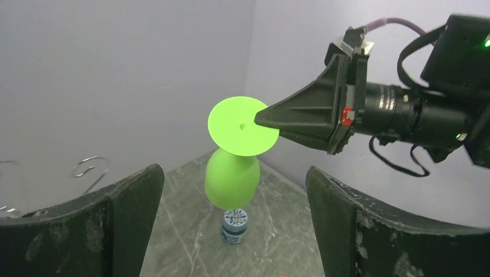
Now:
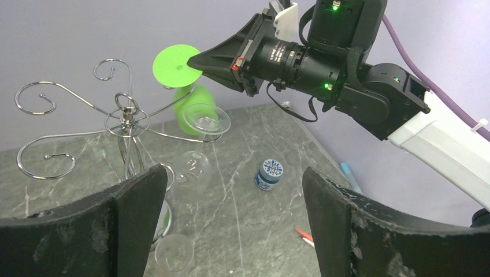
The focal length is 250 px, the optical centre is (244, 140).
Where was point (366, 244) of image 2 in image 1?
on the gripper
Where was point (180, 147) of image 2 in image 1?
hidden
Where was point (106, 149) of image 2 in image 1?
hidden
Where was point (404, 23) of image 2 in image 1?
[314, 43]
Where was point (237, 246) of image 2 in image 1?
out of view
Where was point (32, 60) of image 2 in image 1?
out of view
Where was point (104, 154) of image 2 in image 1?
hidden
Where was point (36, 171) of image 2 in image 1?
out of view
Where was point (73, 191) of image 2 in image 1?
out of view
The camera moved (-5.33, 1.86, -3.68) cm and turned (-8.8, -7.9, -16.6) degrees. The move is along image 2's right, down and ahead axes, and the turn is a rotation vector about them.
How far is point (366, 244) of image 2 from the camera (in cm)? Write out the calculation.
Match in image 1: it moves with the camera, so can't triangulate
Depth by eye ≈ 7.1 cm
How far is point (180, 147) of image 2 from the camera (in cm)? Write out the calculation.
Match in image 1: hidden, so can't triangulate
Depth by eye ≈ 73.8 cm
